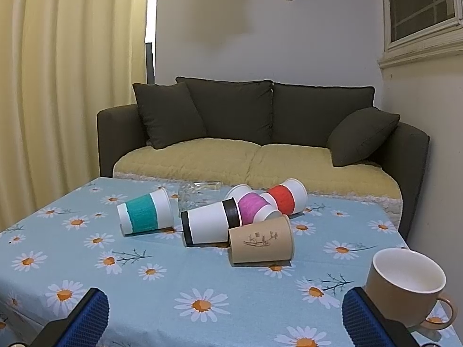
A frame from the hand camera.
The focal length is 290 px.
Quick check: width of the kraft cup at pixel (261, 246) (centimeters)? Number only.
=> 6
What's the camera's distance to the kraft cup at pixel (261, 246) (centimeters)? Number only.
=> 41
